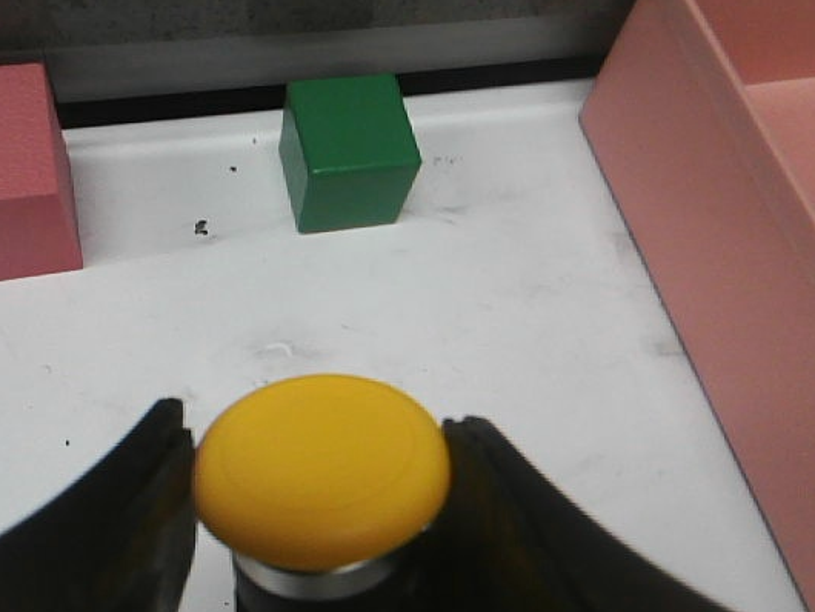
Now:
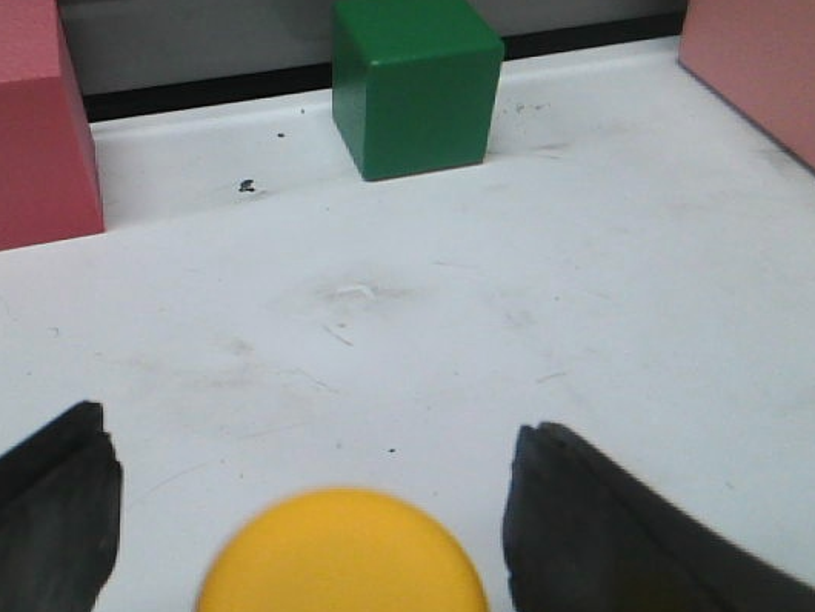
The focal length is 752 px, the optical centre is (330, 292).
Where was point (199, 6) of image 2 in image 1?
[169, 57]
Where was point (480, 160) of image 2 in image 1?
[393, 221]
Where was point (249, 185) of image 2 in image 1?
[203, 226]
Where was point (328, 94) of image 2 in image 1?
[278, 120]
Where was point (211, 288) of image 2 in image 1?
[168, 335]
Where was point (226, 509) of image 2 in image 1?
hidden
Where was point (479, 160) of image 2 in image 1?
[392, 221]
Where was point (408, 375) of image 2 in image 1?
hidden
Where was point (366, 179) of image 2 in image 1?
[300, 231]
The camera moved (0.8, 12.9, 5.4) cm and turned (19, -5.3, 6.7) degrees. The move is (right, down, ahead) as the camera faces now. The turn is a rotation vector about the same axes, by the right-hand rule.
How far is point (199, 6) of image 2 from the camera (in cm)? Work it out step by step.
In image 1: (169, 57)
Lens distortion: small
Corrected for the turn = (169, 57) rotated by (-19, 5.3, -6.7) degrees = (236, 330)
Parallax in y = 330 - 6 = 324 px
Pixels from centre = 330 - 292 = 38 px
Depth = (focal length · move down - pixels from centre · move ahead) / parallax = (752 · 12.9 - 38 · 5.4) / 324 = (9700.8 - 205.2) / 324 = 9495.6 / 324 = 29.3 cm
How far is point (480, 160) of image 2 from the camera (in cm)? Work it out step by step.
In image 1: (393, 221)
Lens distortion: small
Corrected for the turn = (393, 221) rotated by (-19, 5.3, -6.7) degrees = (472, 463)
Parallax in y = 463 - 160 = 303 px
Pixels from centre = 463 - 292 = 171 px
Depth = (focal length · move down - pixels from centre · move ahead) / parallax = (752 · 12.9 - 171 · 5.4) / 303 = (9700.8 - 923.4) / 303 = 8777.4 / 303 = 29.0 cm
